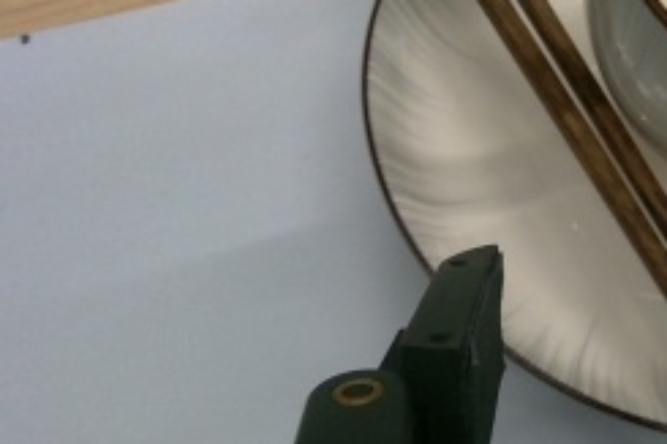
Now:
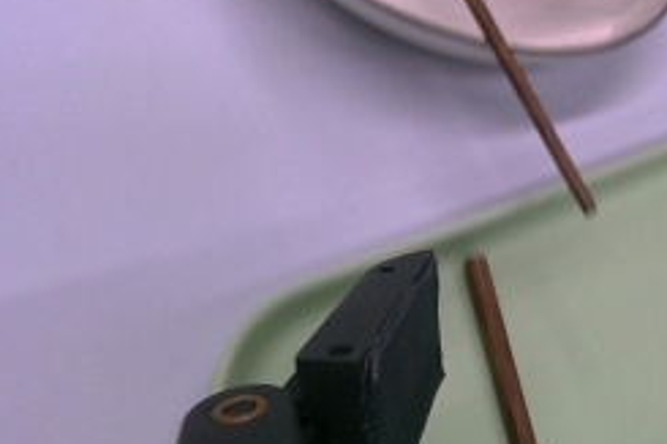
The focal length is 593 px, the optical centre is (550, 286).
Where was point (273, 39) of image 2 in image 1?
hidden
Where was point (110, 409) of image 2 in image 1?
out of view
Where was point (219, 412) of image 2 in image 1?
on the gripper
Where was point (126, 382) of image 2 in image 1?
out of view
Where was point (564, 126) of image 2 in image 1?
out of view
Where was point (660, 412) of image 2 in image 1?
out of view
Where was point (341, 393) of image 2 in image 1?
on the gripper
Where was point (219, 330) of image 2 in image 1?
out of view
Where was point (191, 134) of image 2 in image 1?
out of view
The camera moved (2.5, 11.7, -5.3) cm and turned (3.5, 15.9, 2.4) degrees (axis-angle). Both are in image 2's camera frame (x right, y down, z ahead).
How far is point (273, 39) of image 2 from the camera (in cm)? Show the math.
Same point in image 1: hidden, so can't triangulate
Depth: about 19.4 cm
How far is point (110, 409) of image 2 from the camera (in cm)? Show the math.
Same point in image 1: out of view, so can't triangulate
Depth: about 14.0 cm
